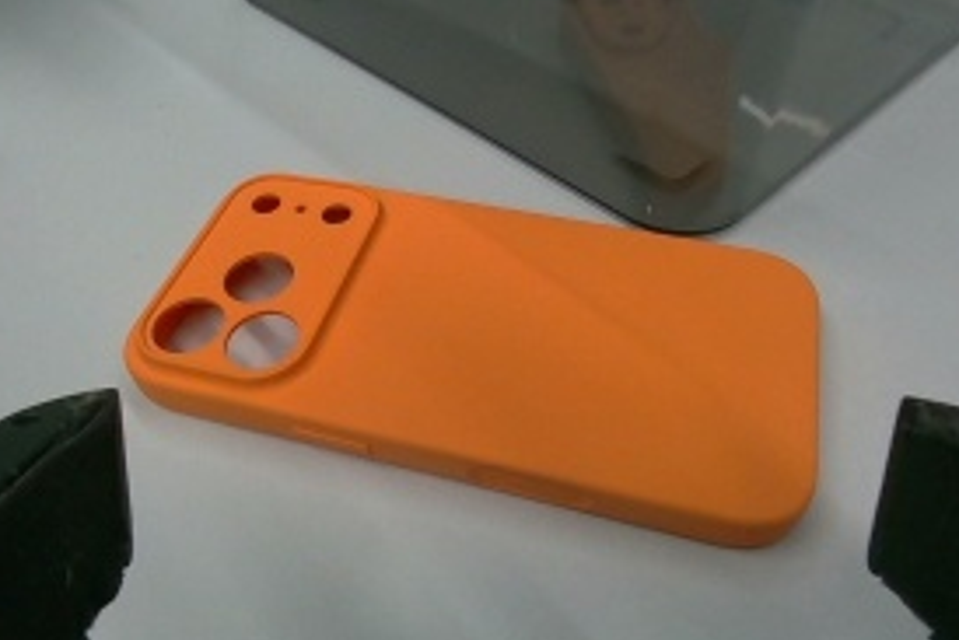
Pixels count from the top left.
[request] Length of the orange phone case?
[reply] 14.7 cm.
[request] depth from camera for the orange phone case
[reply] 16.5 cm.
